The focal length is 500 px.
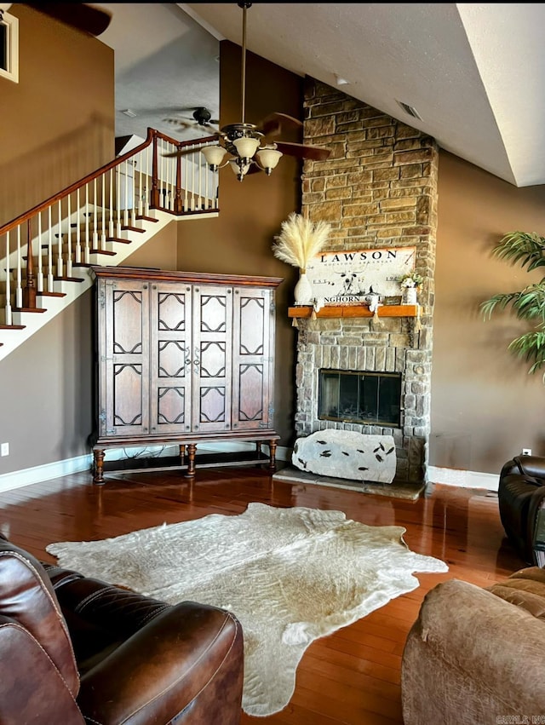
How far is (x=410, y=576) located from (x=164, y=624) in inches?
81.6

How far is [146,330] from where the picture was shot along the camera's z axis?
5047 millimetres

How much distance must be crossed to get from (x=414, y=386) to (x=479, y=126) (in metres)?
2.41

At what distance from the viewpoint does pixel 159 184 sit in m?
6.93

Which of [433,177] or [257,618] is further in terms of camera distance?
[433,177]

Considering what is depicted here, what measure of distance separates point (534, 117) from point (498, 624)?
3138 millimetres

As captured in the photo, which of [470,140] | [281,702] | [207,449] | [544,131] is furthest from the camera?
[207,449]

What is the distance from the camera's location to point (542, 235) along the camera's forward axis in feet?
15.1

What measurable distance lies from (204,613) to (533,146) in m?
3.85

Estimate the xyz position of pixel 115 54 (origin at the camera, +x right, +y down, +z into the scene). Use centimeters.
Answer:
(-193, -377, 613)

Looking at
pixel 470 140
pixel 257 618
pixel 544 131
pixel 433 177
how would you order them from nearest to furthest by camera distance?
1. pixel 257 618
2. pixel 544 131
3. pixel 470 140
4. pixel 433 177

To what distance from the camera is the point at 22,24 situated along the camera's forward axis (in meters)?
5.07

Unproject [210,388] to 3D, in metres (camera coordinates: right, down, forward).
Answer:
(-0.66, 0.28, 5.30)

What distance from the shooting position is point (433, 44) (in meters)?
2.73

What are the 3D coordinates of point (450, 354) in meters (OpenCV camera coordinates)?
(1.79, -0.08, 5.03)

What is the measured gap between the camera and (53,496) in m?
4.44

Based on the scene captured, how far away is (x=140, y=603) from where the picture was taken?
1.63 m

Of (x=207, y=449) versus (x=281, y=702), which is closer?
(x=281, y=702)

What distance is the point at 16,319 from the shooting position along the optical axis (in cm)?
471

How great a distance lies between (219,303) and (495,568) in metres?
3.49

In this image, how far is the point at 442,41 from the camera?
2625 mm

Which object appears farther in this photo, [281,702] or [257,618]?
[257,618]

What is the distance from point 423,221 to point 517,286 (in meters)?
1.08
